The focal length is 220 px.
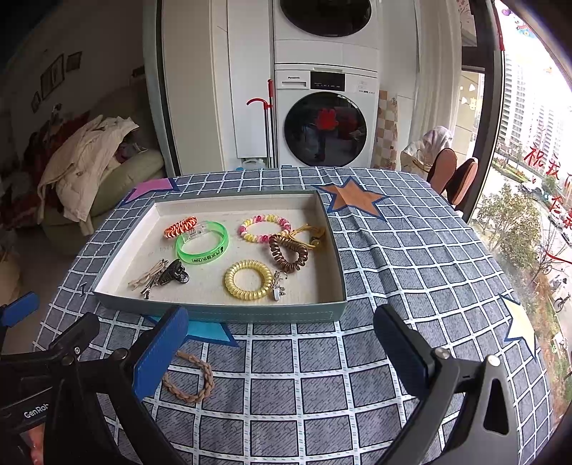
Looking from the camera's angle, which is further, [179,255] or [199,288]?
[179,255]

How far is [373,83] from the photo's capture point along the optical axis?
92.5cm

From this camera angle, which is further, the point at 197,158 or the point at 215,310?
the point at 197,158

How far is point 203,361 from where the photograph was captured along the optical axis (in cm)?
17.4

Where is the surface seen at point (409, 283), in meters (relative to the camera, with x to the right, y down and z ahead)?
(0.157, 0.048, 0.232)

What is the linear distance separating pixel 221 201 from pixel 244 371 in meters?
0.263

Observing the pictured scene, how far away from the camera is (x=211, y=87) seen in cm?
79.0

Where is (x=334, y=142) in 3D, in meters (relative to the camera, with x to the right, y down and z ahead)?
(0.324, -0.610, 1.186)

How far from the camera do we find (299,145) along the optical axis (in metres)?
1.218

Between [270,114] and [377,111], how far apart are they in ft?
2.128

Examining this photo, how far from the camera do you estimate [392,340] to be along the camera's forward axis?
0.075 metres

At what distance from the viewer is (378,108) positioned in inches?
41.81

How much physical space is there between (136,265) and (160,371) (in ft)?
0.868

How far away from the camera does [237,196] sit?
0.345 m

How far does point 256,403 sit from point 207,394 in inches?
1.72

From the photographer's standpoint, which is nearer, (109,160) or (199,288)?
(199,288)

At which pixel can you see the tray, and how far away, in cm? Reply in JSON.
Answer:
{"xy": [250, 315], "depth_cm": 19.4}

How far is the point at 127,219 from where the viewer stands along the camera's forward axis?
37.5 cm
